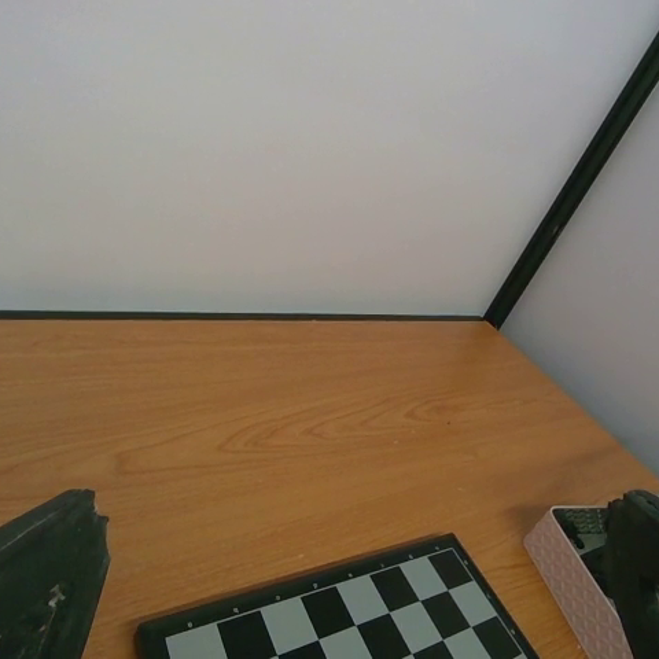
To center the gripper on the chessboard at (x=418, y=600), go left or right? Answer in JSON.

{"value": "right"}

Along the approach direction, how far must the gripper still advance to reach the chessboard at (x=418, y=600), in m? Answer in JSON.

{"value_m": 0.220}

